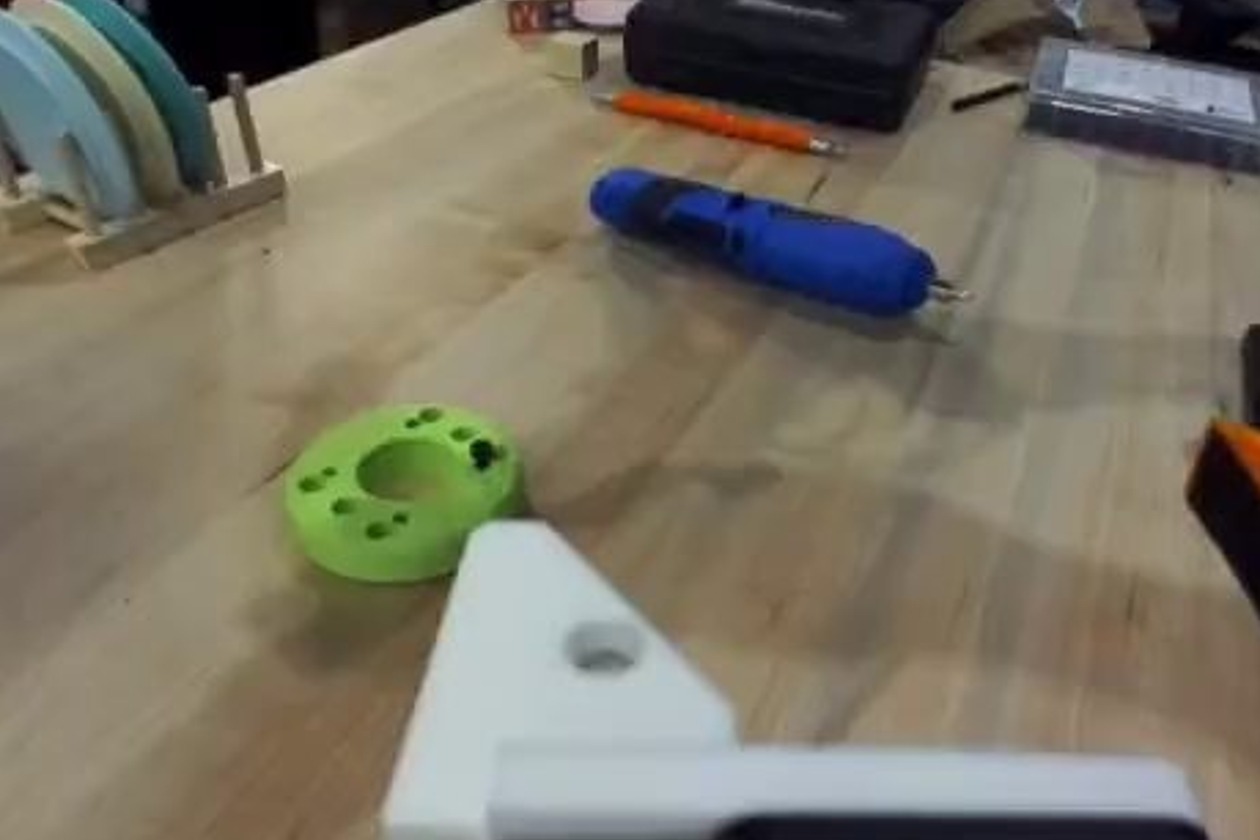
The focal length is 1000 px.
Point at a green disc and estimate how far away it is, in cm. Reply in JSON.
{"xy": [404, 476], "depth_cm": 40.6}
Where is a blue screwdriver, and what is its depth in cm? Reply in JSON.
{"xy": [827, 256], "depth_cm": 53.1}
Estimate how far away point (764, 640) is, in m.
0.361
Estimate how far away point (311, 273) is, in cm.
53.6
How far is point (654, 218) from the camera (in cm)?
57.3
